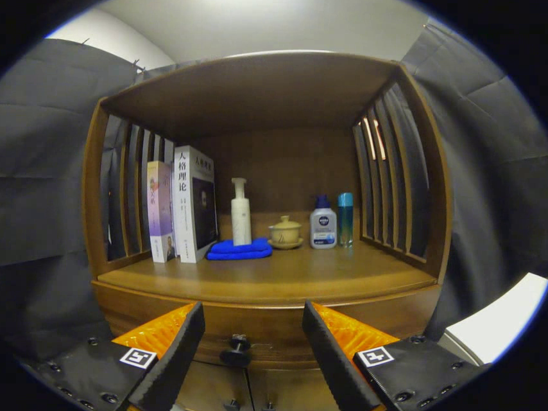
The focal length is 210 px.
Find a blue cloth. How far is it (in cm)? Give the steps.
Pixel: (224, 251)
Opposite edges: (209, 251), (271, 247)
Size in pixels = sqrt((271 - 209)**2 + (251 - 247)**2) = 62 px
True size ~ 12.7 cm
Distance = focal length * true size / size in pixels = 210 * 12.7 / 62 = 43.0 cm
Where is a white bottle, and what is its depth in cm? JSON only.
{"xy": [242, 227], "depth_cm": 47.3}
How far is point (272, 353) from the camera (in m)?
0.22
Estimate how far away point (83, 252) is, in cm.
63.4
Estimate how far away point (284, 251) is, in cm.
45.9
